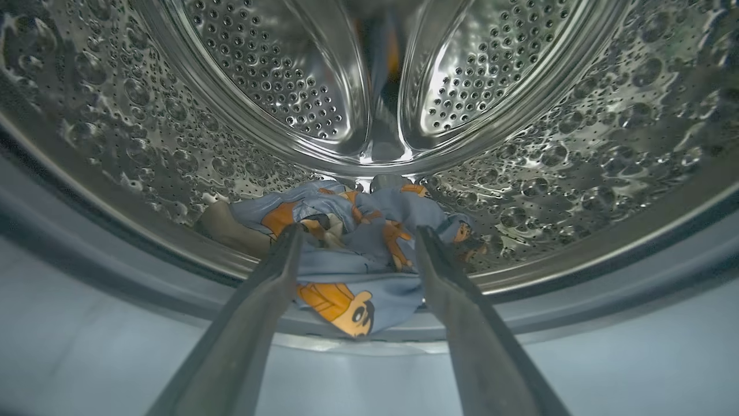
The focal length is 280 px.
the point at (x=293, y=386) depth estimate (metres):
0.15
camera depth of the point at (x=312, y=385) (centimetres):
15
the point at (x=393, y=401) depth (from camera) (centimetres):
15
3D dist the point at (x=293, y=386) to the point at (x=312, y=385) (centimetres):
1
